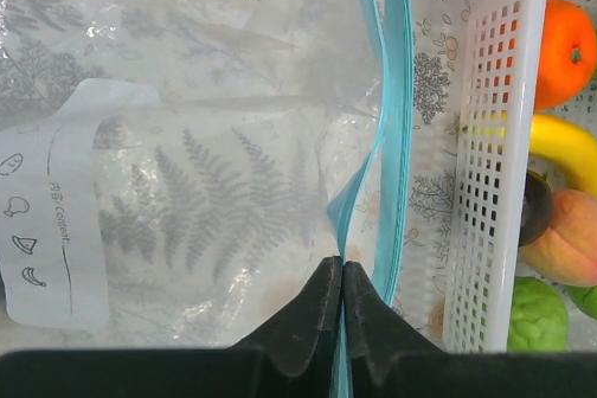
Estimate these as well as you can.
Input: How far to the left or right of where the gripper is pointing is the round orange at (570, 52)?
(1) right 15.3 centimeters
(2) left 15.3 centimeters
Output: (1) right 15.3 centimeters
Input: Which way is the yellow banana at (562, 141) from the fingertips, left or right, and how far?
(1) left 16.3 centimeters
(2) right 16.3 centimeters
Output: (2) right 16.3 centimeters
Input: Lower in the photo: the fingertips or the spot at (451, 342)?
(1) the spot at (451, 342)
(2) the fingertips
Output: (1) the spot at (451, 342)
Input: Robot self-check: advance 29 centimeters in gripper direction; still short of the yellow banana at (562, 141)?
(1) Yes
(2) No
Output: (2) No
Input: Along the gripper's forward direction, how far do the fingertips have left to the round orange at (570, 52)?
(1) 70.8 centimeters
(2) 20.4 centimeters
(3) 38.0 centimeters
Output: (2) 20.4 centimeters
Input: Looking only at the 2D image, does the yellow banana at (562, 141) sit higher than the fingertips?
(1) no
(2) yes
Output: (2) yes
